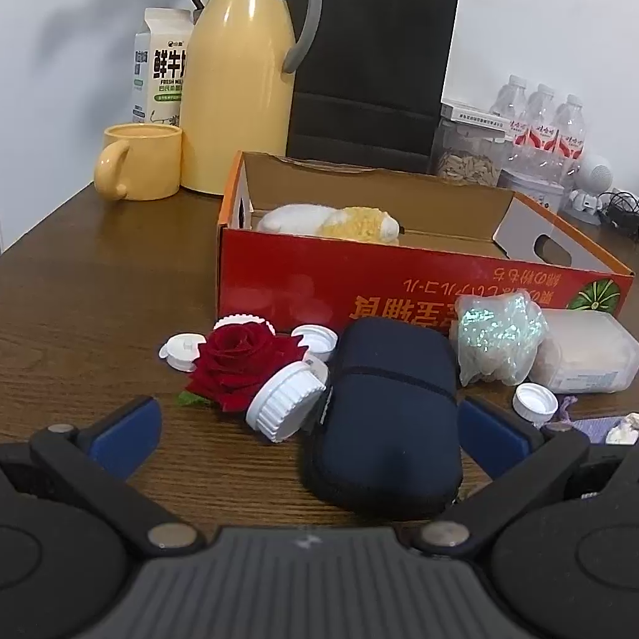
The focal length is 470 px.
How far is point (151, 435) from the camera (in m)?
0.12
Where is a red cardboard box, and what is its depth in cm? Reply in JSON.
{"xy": [484, 241], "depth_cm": 53.9}
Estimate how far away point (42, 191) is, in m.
0.80
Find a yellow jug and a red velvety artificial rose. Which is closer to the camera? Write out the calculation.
Yellow jug: at (245, 52), depth ≈ 47.9 cm
Red velvety artificial rose: at (238, 356), depth ≈ 22.2 cm
Compare the depths: 22.2 < 47.9
Answer: red velvety artificial rose
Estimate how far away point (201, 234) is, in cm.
44.5
